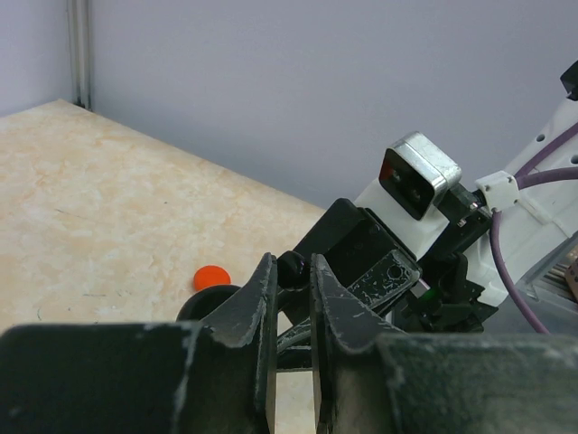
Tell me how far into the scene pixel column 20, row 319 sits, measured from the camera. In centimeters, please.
roughly 36.6 cm
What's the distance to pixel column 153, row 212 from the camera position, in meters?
roughly 0.553 m
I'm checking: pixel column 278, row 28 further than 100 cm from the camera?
no
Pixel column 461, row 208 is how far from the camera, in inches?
roughly 8.0 in
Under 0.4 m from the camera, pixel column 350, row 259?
yes
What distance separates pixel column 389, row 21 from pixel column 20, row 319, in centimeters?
roughly 64.1 cm
